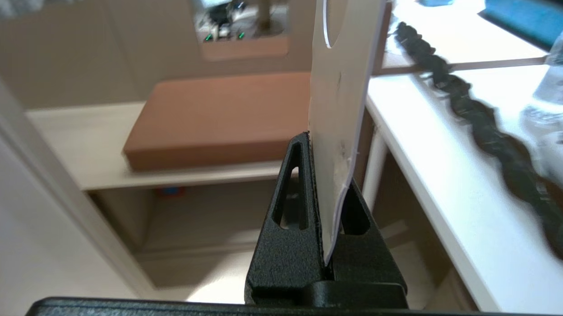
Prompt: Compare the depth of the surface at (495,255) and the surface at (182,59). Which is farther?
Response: The surface at (182,59).

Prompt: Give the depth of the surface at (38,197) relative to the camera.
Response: 0.546 m.

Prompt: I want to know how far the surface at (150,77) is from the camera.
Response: 1.126 m.

